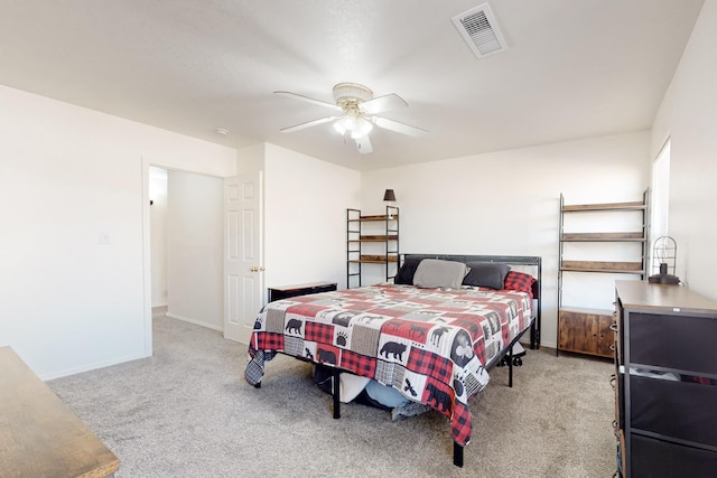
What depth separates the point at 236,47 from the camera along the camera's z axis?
87.4 inches

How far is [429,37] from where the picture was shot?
2094 millimetres

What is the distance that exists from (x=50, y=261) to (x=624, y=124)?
225 inches

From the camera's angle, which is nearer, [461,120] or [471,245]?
[461,120]

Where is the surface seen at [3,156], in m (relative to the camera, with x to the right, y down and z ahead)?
(-2.95, -0.69, 2.90)

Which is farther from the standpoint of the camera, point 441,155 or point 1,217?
point 441,155

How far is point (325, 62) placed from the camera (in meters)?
2.38

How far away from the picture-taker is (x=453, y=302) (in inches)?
126

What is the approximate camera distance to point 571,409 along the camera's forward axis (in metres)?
2.64

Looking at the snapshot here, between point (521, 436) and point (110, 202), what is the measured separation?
414cm

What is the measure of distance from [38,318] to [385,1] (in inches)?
148

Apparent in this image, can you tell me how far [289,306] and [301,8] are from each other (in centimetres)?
210

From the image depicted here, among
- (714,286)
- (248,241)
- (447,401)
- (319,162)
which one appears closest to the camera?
(714,286)

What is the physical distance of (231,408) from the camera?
2643mm

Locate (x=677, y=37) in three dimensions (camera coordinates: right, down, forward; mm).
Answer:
(1904, -1205, 2078)

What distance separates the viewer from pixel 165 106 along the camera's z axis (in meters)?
3.20

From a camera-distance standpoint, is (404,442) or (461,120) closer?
(404,442)

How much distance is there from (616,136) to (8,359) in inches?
205

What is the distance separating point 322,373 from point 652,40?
10.7 feet

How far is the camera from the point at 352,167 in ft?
18.5

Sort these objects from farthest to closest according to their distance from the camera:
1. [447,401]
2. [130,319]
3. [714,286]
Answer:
[130,319], [447,401], [714,286]

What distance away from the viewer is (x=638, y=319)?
4.49ft

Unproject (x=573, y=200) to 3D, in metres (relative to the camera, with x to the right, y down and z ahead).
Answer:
(2.56, -0.45, 4.15)
